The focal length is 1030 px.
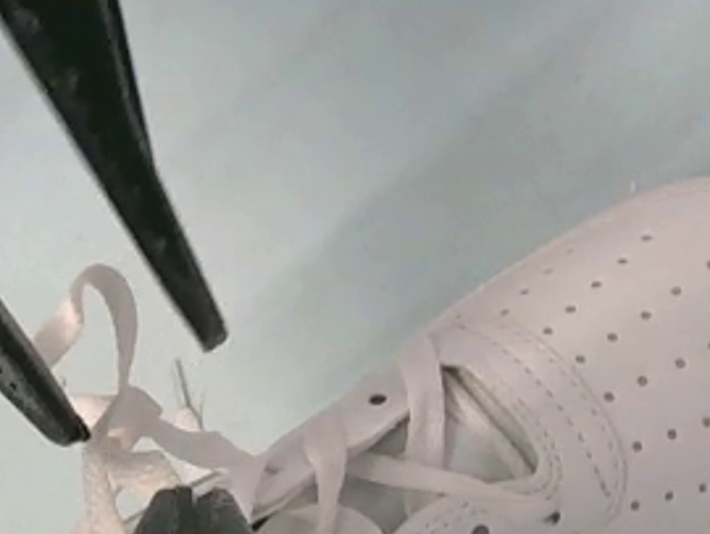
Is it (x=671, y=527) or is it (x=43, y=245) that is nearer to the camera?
(x=671, y=527)

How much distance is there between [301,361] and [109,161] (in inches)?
6.85

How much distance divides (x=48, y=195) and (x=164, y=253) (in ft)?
0.815

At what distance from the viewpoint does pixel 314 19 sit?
364 millimetres

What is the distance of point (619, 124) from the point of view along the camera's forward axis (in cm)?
30.3

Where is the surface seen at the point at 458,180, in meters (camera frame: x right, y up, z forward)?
(0.030, 0.025, 0.317)

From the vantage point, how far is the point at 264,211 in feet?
1.118

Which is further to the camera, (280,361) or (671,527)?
(280,361)

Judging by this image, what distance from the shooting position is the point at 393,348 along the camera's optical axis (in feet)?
0.993

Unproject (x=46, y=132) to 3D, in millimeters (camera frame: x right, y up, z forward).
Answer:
(-121, 53, 399)

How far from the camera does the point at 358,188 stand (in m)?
0.329

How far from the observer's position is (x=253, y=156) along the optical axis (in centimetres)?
35.1

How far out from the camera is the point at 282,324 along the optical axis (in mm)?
321

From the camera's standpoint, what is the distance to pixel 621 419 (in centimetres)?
20.7

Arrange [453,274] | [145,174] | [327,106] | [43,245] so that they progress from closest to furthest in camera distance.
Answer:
[145,174] < [453,274] < [327,106] < [43,245]

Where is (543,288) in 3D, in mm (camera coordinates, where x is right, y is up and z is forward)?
(39, -5, 228)

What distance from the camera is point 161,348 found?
0.336m

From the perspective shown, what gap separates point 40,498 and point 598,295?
0.203 m

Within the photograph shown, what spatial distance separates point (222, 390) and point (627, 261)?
142 mm

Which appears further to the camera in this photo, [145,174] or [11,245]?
[11,245]

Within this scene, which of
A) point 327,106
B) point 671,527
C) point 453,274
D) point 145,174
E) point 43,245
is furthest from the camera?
point 43,245

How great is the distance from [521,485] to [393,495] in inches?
0.97

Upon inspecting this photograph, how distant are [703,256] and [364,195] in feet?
0.419
